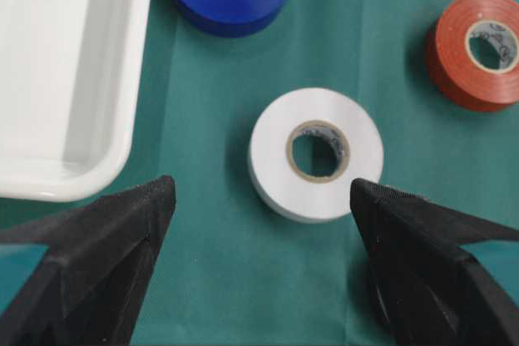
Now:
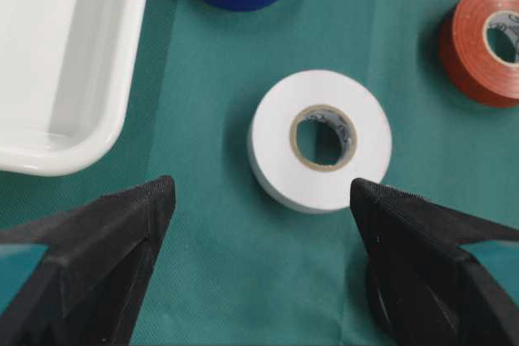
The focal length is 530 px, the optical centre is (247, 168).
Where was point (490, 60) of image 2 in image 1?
[474, 68]
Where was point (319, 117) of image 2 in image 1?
[314, 132]
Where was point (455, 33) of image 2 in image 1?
[438, 45]
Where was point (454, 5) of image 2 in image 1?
[437, 18]
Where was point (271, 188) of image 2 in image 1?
[271, 201]
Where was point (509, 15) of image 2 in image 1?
[490, 24]
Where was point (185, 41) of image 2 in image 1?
[184, 68]
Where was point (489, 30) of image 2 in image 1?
[472, 39]
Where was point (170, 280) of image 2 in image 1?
[180, 293]
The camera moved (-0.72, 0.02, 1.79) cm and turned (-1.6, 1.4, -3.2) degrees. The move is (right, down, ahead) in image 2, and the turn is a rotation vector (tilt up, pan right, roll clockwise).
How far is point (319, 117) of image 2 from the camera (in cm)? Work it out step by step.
Match in image 1: (314, 132)
Lens distortion: small
Corrected for the turn = (314, 132) rotated by (1.6, -1.4, 3.2) degrees = (303, 121)
Parallax in x = 303 - 319 = -16 px
Pixels from centre = 303 - 247 = 56 px
Depth = (focal length * move right - pixels from centre * move ahead) / parallax = (530 * (-0.72) - 56 * 1.79) / (-16) = (-381.6 - 100.24) / (-16) = -481.84 / (-16) = 30.1 cm
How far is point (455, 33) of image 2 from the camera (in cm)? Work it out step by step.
Match in image 1: (438, 45)
Lens distortion: small
Corrected for the turn = (438, 45) rotated by (1.6, -1.4, 3.2) degrees = (432, 41)
Parallax in x = 432 - 455 = -23 px
Pixels from centre = 432 - 247 = 185 px
Depth = (focal length * move right - pixels from centre * move ahead) / parallax = (530 * (-0.72) - 185 * 1.79) / (-23) = (-381.6 - 331.15) / (-23) = -712.75 / (-23) = 31.0 cm
